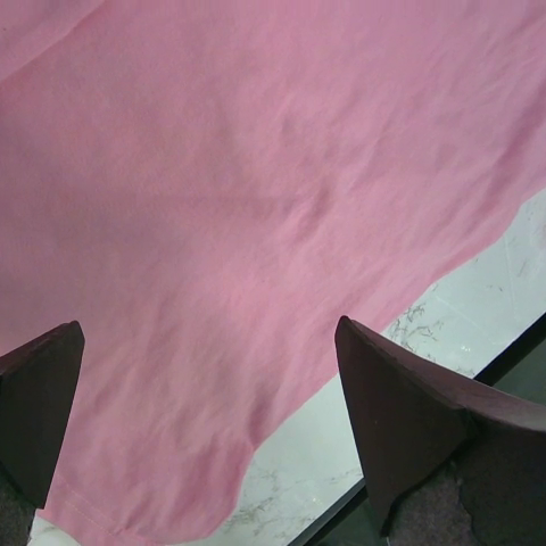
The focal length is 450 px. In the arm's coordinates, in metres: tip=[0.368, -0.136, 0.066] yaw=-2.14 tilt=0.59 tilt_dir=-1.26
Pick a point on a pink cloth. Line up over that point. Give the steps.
Pink cloth: at (198, 179)
Spot straight below the gripper: (156, 268)
Error right in the picture: about 0.019 m
Error up in the picture: about 0.037 m
Picture right, in the arm's axes = (cos(yaw), sin(yaw)) = (cos(-2.14), sin(-2.14)) = (-0.539, -0.842)
Picture up, in the arm's axes = (-sin(yaw), cos(yaw)) = (0.842, -0.539)
Move = error right * picture right + error up * picture up = 0.019 * (-0.539, -0.842) + 0.037 * (0.842, -0.539) = (0.021, -0.036) m
New position = tip + move = (0.368, -0.136) + (0.021, -0.036) = (0.389, -0.172) m
Distance to move = sqrt(0.021^2 + (-0.036)^2) = 0.042 m
Lined up already (within 0.02 m)? 0.042 >= 0.02, so no
